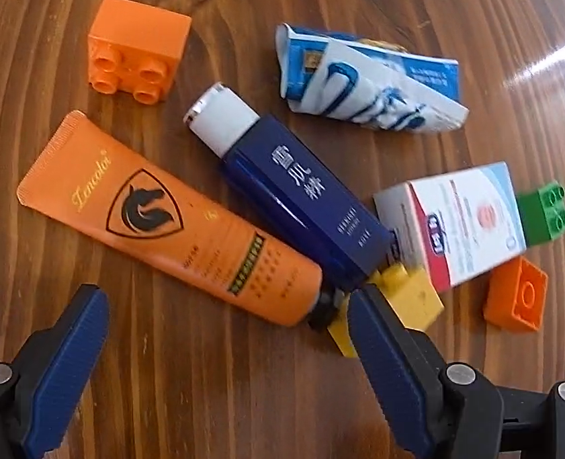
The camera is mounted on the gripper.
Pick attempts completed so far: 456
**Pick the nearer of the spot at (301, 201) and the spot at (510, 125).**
spot at (301, 201)

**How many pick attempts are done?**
456 pick attempts have been completed.

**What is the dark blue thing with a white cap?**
A bottle

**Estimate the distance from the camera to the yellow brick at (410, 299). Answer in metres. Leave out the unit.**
0.13

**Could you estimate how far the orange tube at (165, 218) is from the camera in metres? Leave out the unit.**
0.11

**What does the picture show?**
An open gripper is above a wooden surface with toy bricks, a tube, a bottle, a small box and a crumpled blue and white packet.

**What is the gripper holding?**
The gripper isn't holding anything between its fingers.

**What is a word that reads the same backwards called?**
It is called a palindrome.

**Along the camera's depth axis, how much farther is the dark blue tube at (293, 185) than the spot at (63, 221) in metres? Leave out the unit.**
0.02

